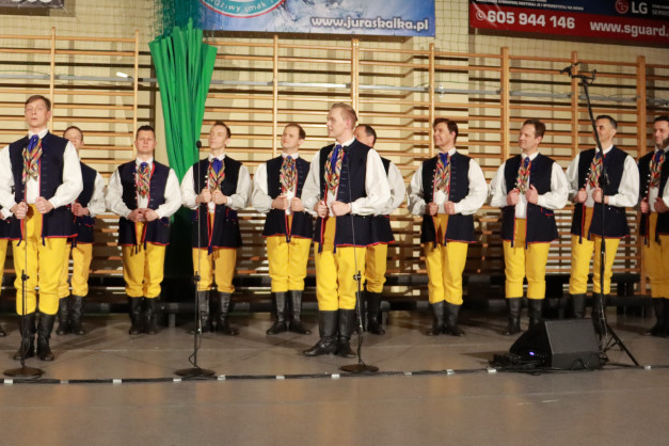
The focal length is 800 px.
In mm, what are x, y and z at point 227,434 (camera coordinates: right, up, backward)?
(-426, -843, -3204)

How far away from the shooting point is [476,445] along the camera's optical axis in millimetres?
3165

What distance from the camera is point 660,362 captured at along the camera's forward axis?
5122 mm

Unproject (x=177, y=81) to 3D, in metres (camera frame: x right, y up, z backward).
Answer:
(-1.29, 1.17, -6.51)

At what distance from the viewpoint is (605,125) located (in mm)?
6335

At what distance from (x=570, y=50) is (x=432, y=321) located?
363 centimetres

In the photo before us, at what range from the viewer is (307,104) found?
818cm

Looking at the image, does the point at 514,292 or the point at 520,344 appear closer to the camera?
the point at 520,344

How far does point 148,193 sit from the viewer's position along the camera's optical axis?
606cm

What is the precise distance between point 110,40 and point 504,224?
379cm

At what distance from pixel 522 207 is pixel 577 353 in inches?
69.6

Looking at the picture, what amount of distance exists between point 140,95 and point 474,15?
349 centimetres

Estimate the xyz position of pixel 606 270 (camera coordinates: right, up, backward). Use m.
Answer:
(2.21, -0.38, -6.81)

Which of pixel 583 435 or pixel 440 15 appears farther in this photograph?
pixel 440 15

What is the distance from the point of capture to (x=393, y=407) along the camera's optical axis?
12.4 feet

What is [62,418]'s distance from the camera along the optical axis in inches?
132

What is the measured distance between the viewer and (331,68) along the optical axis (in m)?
8.22

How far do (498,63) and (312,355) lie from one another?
4716 millimetres

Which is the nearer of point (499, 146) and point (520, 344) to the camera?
point (520, 344)

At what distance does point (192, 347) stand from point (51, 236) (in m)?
1.34

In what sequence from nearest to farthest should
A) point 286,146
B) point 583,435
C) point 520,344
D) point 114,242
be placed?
point 583,435
point 520,344
point 286,146
point 114,242

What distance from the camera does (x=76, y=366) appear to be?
462 centimetres

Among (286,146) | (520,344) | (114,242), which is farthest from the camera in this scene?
(114,242)
